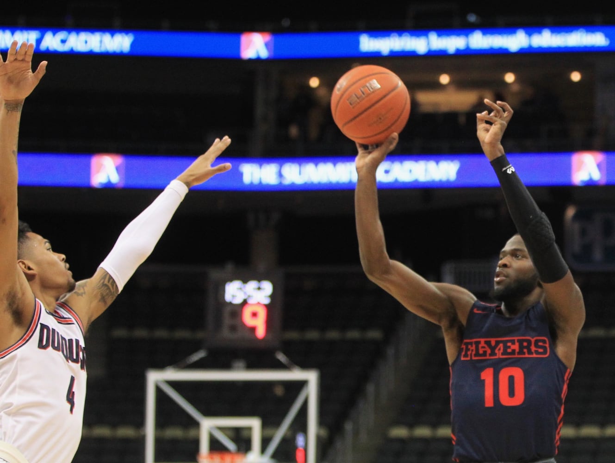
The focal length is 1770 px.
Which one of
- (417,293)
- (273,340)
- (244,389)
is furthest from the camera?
(244,389)

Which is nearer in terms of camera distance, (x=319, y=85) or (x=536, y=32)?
(x=536, y=32)

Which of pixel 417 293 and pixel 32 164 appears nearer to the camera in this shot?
pixel 417 293

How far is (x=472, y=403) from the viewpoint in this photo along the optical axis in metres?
7.44

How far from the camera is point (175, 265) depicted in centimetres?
4278

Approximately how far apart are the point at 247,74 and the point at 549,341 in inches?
1225

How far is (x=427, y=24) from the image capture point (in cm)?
3516

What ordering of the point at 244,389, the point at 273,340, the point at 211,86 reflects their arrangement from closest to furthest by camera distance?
the point at 273,340
the point at 244,389
the point at 211,86

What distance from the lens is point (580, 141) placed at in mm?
32219

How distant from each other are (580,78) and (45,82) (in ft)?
40.0

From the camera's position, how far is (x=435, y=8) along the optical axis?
3887 cm

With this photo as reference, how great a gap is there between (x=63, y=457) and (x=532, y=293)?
2.46m

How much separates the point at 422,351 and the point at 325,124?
17.4 feet

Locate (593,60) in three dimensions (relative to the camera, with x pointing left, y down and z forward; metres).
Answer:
(-5.79, -3.46, 35.78)

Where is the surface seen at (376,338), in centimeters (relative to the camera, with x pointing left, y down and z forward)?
(-137, 212, 3503)

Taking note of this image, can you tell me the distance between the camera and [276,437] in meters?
27.5

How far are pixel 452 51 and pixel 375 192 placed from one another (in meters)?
27.4

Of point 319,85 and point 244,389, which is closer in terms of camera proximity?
point 244,389

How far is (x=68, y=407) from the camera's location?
6629 millimetres

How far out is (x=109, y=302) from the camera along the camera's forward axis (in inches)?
310

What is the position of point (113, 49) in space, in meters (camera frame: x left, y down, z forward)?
(3.86, -3.62, 35.16)

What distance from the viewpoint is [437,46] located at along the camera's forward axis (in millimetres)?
34906

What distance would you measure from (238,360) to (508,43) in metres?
9.08
